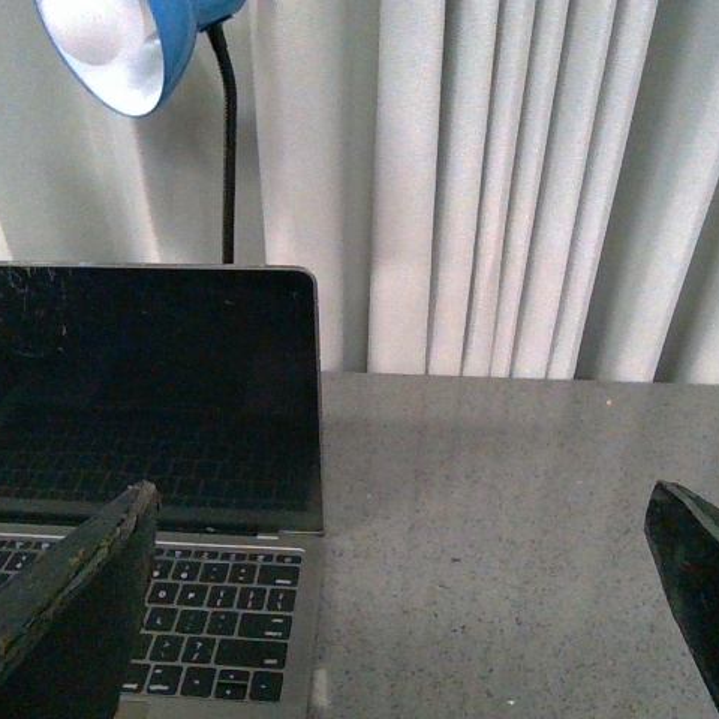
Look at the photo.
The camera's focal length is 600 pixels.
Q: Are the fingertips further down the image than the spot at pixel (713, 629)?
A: no
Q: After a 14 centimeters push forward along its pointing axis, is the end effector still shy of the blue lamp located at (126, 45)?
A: yes
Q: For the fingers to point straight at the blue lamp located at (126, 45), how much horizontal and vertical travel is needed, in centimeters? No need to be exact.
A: 14 left, 6 up
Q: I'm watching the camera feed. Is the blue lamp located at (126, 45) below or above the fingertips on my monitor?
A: above
